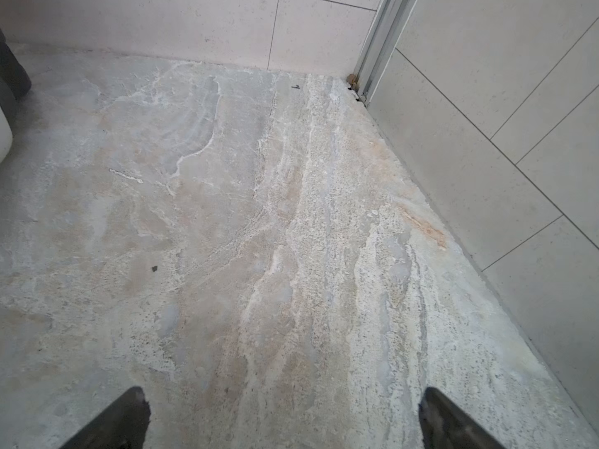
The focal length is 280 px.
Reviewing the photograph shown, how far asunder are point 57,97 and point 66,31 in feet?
0.419

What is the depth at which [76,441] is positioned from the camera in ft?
0.201

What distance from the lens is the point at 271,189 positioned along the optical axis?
247 millimetres

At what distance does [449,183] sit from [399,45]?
0.202 m

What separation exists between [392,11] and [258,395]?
45.3 centimetres

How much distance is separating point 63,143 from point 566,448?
407 mm

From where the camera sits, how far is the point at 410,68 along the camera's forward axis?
406mm

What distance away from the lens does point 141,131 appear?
24.6 cm

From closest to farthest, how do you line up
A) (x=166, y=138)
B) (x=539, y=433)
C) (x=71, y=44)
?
(x=539, y=433)
(x=166, y=138)
(x=71, y=44)

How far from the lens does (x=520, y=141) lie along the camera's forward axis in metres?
0.292

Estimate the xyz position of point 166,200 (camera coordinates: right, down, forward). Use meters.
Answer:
(-0.104, -0.017, 0.208)

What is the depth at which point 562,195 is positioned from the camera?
0.264 metres

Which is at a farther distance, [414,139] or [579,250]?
[414,139]

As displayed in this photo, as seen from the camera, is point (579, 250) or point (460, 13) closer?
point (579, 250)

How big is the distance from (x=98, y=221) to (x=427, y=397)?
20.8cm

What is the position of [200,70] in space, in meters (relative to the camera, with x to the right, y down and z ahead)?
(-0.120, -0.170, 0.335)

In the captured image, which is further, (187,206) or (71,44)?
(71,44)

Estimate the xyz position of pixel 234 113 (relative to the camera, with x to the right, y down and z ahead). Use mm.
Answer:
(-71, -110, 302)

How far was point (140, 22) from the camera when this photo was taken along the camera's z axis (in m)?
0.332

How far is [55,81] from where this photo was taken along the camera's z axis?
10.08 inches

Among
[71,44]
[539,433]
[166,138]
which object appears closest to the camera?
[539,433]

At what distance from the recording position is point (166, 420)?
12.7cm

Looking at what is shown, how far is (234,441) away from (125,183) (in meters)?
0.182
